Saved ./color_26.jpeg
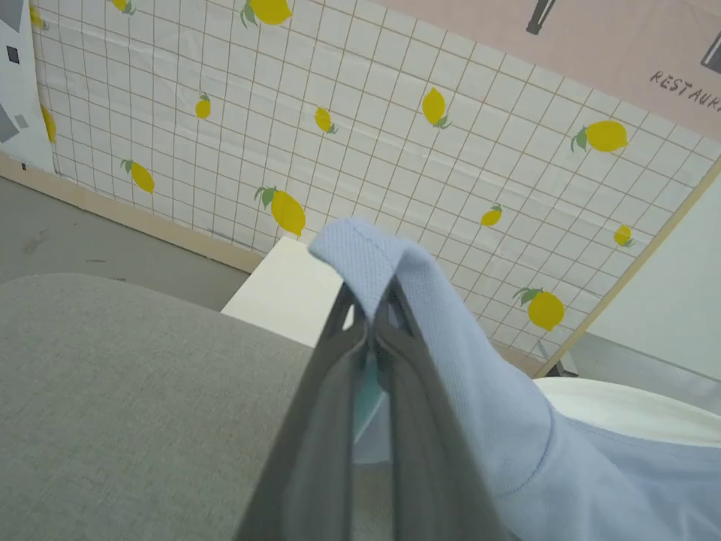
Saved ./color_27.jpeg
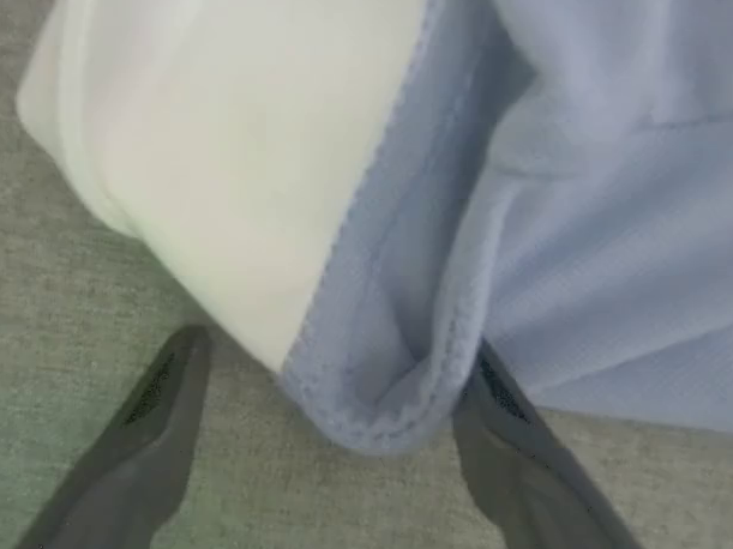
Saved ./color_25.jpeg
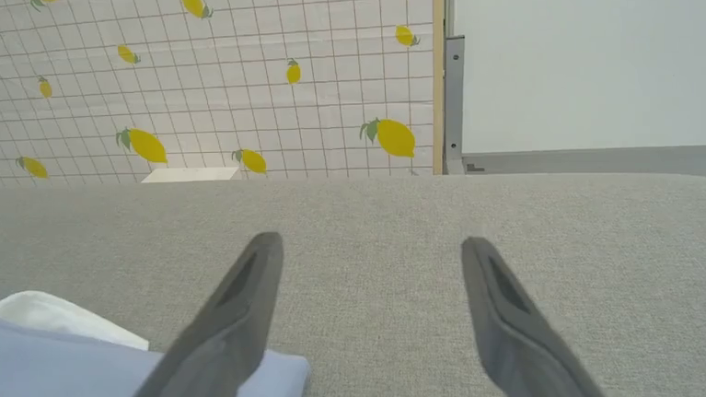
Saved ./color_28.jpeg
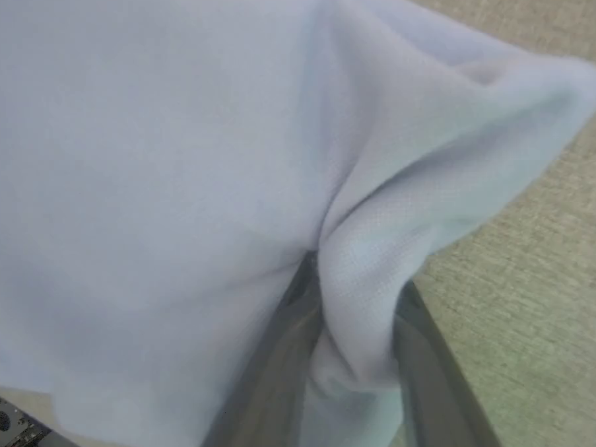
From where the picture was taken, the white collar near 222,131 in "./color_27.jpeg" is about 9.3cm away.
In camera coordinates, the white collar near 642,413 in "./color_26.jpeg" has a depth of 24.8cm.
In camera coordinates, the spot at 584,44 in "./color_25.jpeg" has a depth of 102.6cm.
